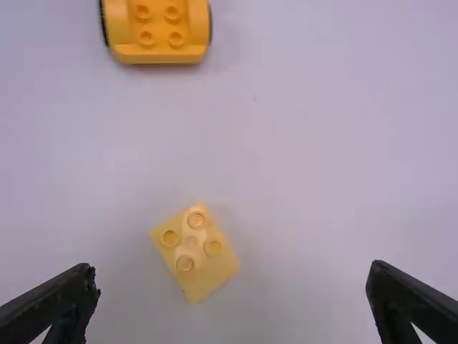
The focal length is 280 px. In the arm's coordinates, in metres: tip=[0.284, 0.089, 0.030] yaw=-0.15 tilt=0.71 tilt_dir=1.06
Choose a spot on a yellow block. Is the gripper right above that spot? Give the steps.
Yellow block: at (195, 251)
Going straight down, the gripper lands at: (203, 264)
Offset right in the image ≈ -0.005 m
Offset up in the image ≈ 0.006 m
Image right, in the arm's axes = (cos(yaw), sin(yaw)) = (cos(-0.15), sin(-0.15)) = (0.989, -0.149)
Image up, in the arm's axes = (-sin(yaw), cos(yaw)) = (0.149, 0.989)
Move = offset right × image right + offset up × image up = -0.005 × (0.989, -0.149) + 0.006 × (0.149, 0.989) = (-0.004, 0.007) m
New position = tip + move = (0.284, 0.089) + (-0.004, 0.007) = (0.280, 0.096) m
Length of the move = √((-0.004)² + 0.007²) = 0.008 m
Lined up (within 0.02 m)? 0.008 < 0.02, so yes
